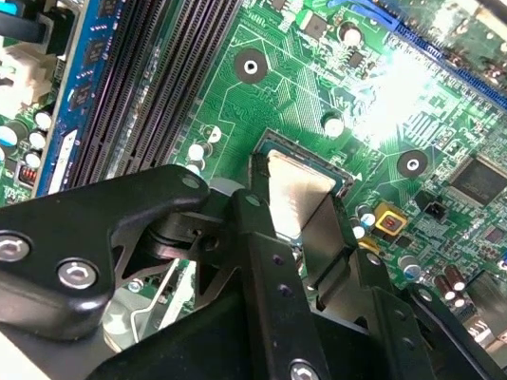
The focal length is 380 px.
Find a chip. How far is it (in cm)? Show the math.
Position in the image: (477, 180)
Edge pixels: (467, 197), (492, 164)
Size in the image = √((492 − 467)² + (197 − 164)²) = 41 px
Actual size ≈ 1.6 cm
Distance from the camera = focal length × actual size / size in the image = 380 × 1.6 / 41 = 14.8 cm
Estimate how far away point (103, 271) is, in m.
0.069
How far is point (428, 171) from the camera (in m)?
0.154
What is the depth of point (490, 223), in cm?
16.6
